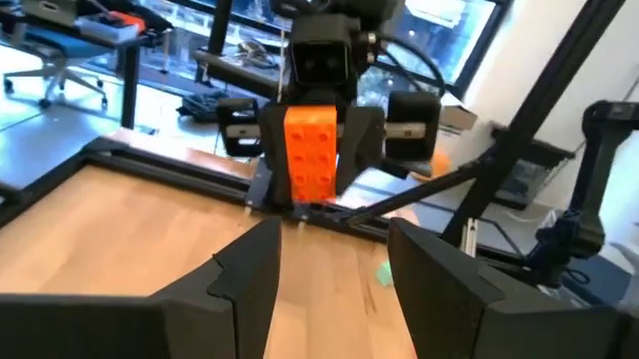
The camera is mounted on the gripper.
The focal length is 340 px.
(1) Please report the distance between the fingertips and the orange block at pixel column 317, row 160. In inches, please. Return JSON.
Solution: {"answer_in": 5.0}
